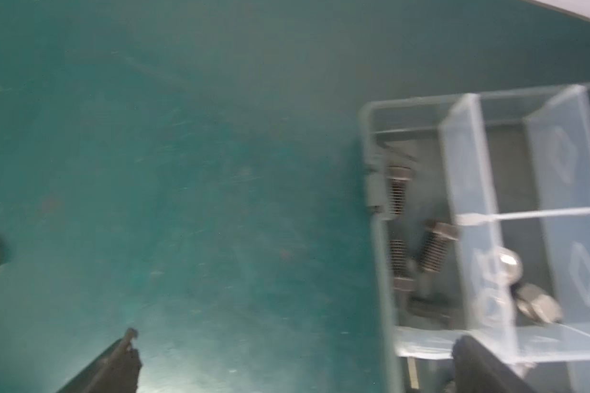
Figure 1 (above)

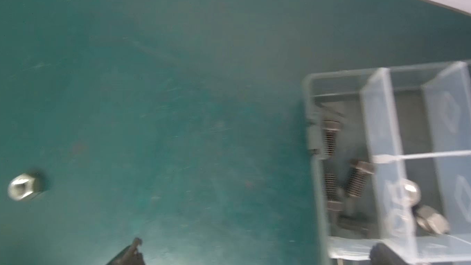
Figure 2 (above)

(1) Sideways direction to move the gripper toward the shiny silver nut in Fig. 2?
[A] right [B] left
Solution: [A]
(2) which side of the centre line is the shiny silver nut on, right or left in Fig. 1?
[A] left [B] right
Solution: [B]
